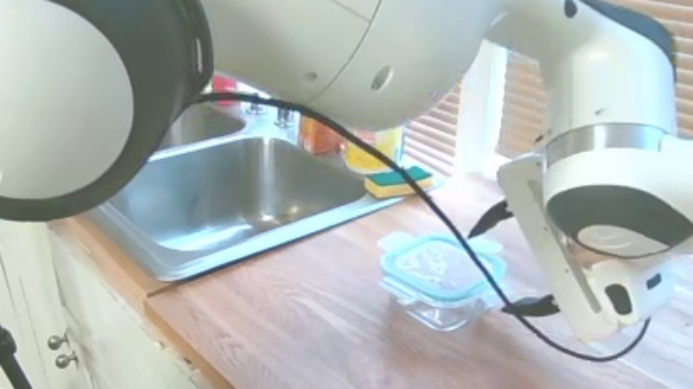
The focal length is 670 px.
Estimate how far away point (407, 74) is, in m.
0.312
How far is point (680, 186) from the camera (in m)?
0.447
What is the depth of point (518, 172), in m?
0.646
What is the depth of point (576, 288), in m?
0.637
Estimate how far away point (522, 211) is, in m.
0.660
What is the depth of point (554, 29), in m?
0.450
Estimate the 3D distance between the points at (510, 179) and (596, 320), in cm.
15.8
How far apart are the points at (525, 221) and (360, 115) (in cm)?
37.6
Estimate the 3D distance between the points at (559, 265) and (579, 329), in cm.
6.6
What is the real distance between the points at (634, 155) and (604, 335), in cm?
22.9
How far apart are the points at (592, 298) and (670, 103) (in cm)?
21.3
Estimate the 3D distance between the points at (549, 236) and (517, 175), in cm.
6.6
